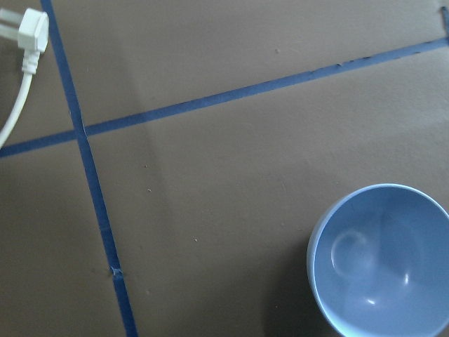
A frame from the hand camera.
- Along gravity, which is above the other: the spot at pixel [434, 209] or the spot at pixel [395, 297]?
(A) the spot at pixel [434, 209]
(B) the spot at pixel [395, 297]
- A
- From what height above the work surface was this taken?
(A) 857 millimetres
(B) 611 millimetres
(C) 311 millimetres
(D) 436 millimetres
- C
